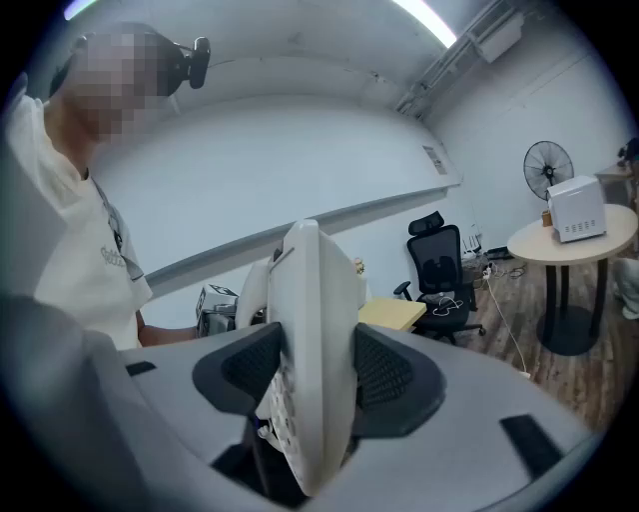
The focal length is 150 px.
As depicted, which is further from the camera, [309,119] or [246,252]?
[309,119]

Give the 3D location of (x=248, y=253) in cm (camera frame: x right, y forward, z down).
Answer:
(-54.7, 110.3, -0.2)

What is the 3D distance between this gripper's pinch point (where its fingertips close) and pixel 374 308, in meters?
0.99

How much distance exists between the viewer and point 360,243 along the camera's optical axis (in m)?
1.35

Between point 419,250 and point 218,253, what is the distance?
179.7cm

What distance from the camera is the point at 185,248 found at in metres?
0.83

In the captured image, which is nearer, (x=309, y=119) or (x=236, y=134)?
(x=236, y=134)

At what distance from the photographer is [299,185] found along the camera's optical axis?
1.11 meters

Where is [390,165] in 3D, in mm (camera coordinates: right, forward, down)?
(785, 1426, -964)

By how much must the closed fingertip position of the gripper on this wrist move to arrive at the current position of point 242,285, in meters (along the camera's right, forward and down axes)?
(-0.572, 0.947, 0.186)

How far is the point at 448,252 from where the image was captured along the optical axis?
1.10 m

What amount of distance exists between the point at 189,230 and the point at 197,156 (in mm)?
674

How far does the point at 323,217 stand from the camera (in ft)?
4.03

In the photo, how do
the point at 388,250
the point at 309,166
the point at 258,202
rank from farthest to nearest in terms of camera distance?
the point at 388,250 > the point at 309,166 > the point at 258,202

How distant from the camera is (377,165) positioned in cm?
136.6

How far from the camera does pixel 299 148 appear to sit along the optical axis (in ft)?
3.83

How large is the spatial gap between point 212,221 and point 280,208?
0.49 m

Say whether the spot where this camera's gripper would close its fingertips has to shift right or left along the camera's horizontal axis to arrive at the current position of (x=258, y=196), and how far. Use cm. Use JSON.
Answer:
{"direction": "left", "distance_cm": 43.6}

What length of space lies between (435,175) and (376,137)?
1.03 meters

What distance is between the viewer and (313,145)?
3.965 feet

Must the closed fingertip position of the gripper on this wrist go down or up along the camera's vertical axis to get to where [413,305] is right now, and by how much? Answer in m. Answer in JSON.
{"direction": "down", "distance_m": 0.244}

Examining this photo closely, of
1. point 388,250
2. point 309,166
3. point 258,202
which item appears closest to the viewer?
point 258,202

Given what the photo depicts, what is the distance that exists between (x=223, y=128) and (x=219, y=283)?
1.40 meters

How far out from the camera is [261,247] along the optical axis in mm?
1133

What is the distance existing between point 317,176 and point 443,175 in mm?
2092

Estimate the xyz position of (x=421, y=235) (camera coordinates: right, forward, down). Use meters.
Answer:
(1.002, 1.304, -0.178)
